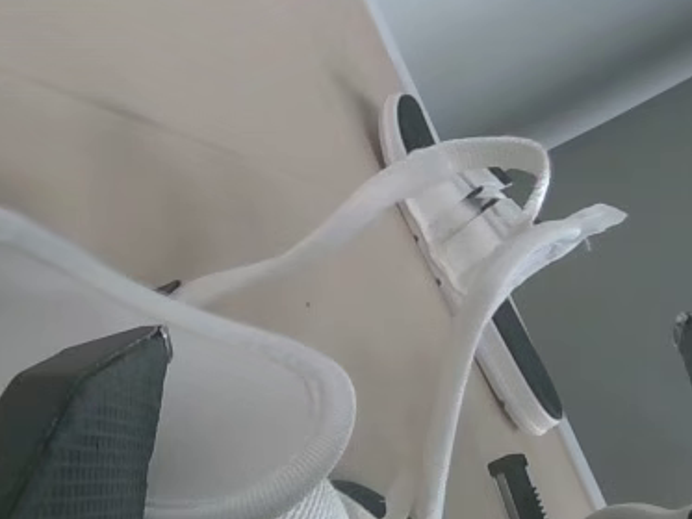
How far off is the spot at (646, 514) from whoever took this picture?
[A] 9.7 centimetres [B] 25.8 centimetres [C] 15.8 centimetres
[B]

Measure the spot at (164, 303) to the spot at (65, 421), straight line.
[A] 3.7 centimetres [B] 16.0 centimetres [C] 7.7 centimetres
[C]

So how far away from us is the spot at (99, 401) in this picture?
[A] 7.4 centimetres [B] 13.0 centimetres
[A]

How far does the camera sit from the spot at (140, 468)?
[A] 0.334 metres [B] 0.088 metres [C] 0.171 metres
[B]

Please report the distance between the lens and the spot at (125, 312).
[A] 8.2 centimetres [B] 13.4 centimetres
[B]

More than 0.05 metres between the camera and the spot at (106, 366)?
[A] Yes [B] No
[A]

